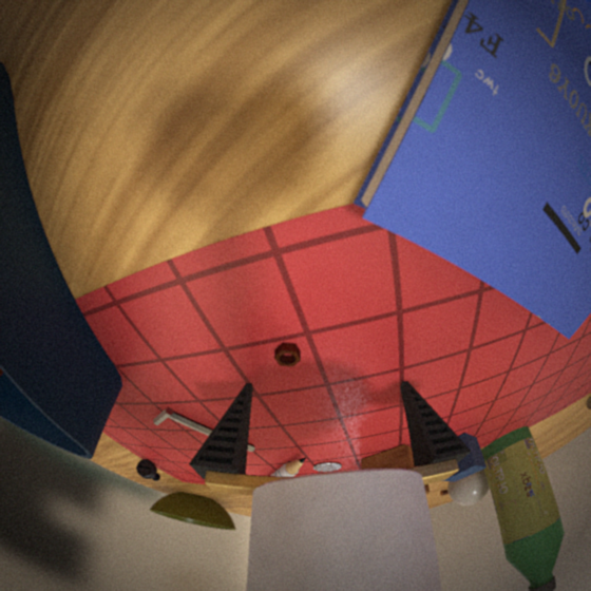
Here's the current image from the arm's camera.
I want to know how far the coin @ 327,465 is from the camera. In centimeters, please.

20.0 cm

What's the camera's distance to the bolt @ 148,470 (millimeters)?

221 mm

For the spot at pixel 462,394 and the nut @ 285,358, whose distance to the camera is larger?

the spot at pixel 462,394

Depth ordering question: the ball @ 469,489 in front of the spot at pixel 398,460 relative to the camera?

no

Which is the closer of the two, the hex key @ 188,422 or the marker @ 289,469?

the hex key

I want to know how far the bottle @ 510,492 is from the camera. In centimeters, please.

15.5 cm

